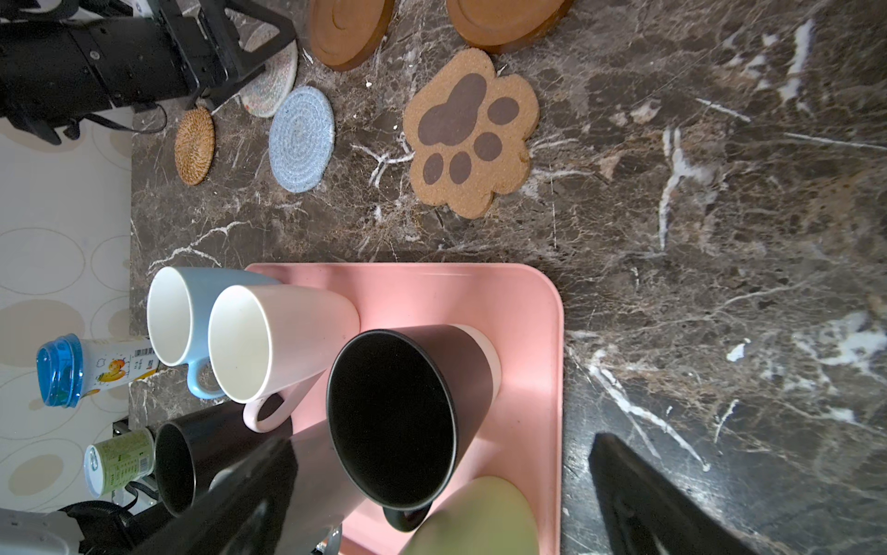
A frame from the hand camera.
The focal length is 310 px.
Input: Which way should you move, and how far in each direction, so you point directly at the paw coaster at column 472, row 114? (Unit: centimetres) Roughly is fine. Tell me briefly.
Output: About 3cm right and 8cm up.
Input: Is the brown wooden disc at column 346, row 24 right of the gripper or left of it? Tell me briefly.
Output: Left, no doubt.
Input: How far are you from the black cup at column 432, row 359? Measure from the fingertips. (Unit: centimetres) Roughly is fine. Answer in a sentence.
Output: I'd put it at 6cm.
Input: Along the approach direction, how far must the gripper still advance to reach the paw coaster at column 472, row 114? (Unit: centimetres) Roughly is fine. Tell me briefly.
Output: About 22cm, forward only.
